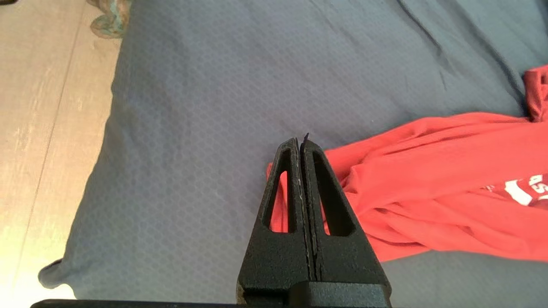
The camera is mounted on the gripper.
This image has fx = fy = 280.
How far back from the lens is the spot at (10,209)? Roughly is fine.
Answer: 64 cm
checking depth order, the spot at (382,249) or the spot at (29,214) nearer the camera?
Answer: the spot at (382,249)
distance camera the spot at (127,220)
Roughly is fine.
Answer: 24 cm
